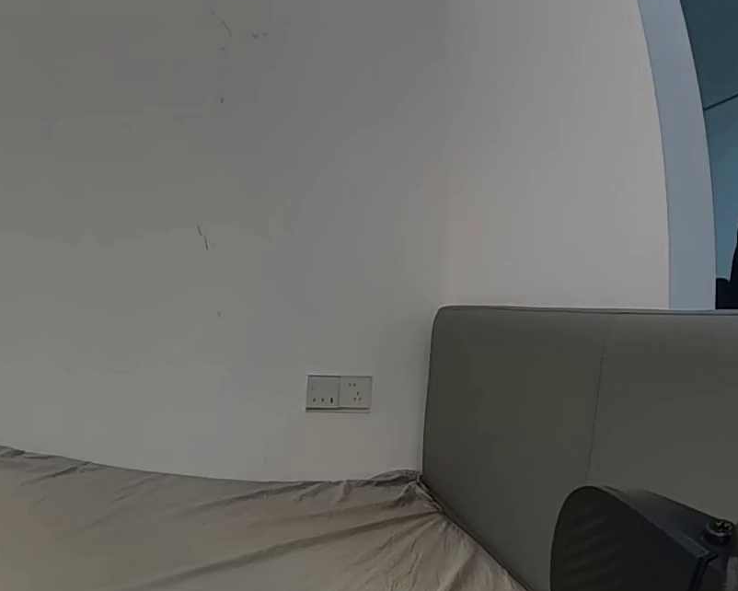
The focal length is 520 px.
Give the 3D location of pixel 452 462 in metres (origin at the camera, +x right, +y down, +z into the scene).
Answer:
(0.209, 0.401, 1.228)

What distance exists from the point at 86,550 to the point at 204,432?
541mm

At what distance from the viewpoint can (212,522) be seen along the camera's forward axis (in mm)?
1049

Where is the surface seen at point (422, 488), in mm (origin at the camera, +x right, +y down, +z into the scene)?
(160, 526, 1387)

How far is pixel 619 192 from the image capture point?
2.584 ft

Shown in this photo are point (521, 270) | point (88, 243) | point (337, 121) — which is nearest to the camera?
point (521, 270)

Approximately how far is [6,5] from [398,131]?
50.84 inches

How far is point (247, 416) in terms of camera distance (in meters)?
1.358

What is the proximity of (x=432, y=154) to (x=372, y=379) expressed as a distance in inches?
26.07

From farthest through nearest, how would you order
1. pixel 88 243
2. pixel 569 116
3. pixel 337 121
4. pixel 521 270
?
pixel 337 121 > pixel 88 243 > pixel 521 270 > pixel 569 116

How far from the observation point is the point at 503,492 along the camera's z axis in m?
0.965

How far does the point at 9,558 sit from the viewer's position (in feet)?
2.281

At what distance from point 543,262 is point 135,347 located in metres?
1.014

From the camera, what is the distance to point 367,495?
1321mm

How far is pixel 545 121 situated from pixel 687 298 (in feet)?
1.578

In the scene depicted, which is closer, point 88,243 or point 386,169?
point 88,243

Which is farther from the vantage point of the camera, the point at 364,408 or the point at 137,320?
the point at 364,408

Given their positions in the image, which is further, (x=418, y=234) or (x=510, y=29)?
(x=418, y=234)

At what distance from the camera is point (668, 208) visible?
2.251 feet

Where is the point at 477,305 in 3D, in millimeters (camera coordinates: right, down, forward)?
(271, 27, 1304)

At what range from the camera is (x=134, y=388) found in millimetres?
1281

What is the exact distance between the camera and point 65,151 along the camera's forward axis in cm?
122.7

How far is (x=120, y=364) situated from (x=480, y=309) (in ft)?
3.025
